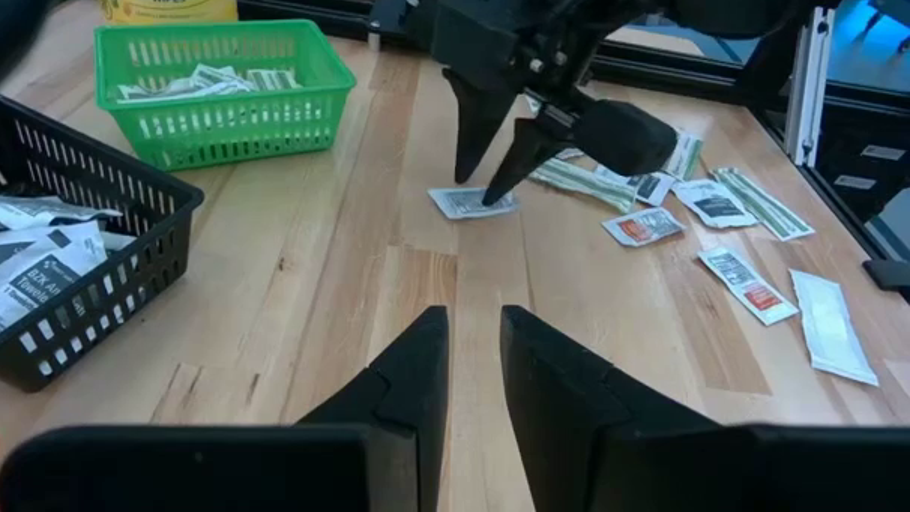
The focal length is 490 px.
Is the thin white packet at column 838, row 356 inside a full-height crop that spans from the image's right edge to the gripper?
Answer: yes
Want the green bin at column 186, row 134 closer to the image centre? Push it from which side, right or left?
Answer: left
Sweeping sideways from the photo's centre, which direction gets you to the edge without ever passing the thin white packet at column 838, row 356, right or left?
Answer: left
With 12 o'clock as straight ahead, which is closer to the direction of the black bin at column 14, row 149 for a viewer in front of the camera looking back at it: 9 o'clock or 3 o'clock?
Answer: 3 o'clock
